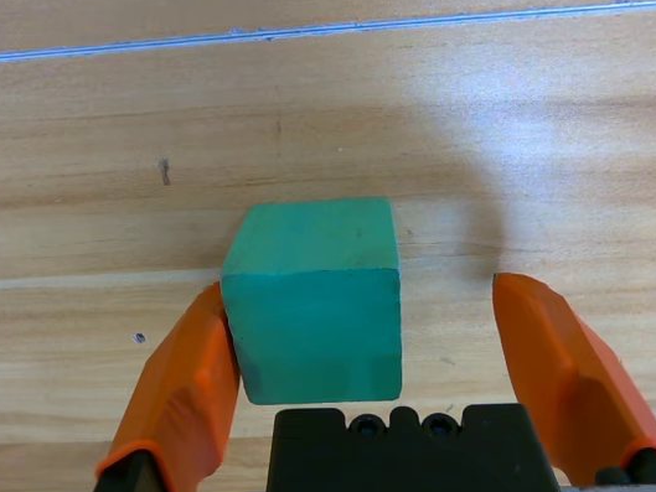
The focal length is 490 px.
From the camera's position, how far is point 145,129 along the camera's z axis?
135mm

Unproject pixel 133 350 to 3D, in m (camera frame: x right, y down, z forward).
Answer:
(-0.069, 0.037, 0.172)

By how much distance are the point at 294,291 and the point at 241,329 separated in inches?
0.65

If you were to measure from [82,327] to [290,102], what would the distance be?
10.7 cm

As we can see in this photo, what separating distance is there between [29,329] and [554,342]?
0.548ft

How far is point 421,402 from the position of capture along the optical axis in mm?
178

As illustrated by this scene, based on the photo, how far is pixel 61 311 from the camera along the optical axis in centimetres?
16.5

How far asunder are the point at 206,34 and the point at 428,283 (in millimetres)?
94

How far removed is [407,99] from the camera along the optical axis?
0.128 meters

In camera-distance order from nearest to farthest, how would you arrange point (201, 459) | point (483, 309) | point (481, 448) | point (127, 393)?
point (481, 448), point (201, 459), point (483, 309), point (127, 393)

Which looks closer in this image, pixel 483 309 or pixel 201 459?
pixel 201 459

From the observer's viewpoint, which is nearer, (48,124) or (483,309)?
(48,124)

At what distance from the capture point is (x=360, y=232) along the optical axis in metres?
0.121

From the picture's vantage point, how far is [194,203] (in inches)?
5.69

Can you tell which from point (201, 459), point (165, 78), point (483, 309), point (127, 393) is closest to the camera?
point (201, 459)

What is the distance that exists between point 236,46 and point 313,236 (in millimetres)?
51

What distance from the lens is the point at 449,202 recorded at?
14.1 centimetres

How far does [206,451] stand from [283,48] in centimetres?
9.5

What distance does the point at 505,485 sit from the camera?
0.209ft

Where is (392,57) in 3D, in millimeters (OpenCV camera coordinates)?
(16, -47, 123)

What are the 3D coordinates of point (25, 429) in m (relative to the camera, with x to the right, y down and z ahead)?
(-0.122, 0.074, 0.195)

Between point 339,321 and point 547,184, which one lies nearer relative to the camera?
point 339,321

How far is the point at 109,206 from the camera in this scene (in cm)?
14.6
